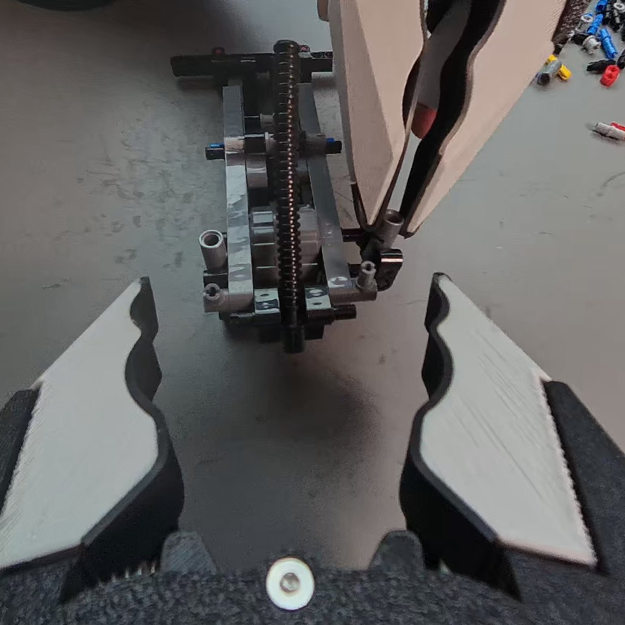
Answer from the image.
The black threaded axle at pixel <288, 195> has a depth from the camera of 12.7 cm.
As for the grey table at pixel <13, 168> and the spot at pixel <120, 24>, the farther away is the spot at pixel <120, 24>.
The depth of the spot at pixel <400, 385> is 17.8 cm.
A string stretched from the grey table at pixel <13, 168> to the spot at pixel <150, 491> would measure 21.9 cm.
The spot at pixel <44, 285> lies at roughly 18.3 cm from the camera.
